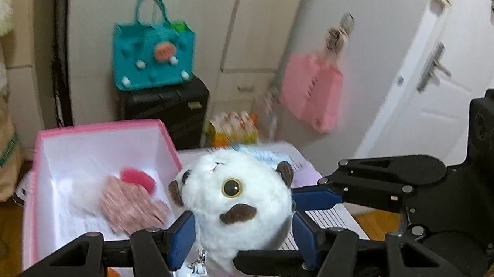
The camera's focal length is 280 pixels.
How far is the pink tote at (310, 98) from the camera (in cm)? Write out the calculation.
Real size ≈ 29.9 cm
Edge pixels: (305, 123), (319, 57)
Size in the image = √((319 − 305)² + (123 − 57)²) = 67 px
Depth = focal length × real size ÷ size in the image = 280 × 29.9 ÷ 67 = 125.0 cm
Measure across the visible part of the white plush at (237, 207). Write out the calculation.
Real size ≈ 6.0 cm
Edge pixels: (215, 152), (255, 249)
Size in the image = √((255 − 215)² + (249 − 152)²) = 105 px
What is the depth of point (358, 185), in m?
0.177
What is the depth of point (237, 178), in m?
0.147
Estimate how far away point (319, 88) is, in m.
1.099
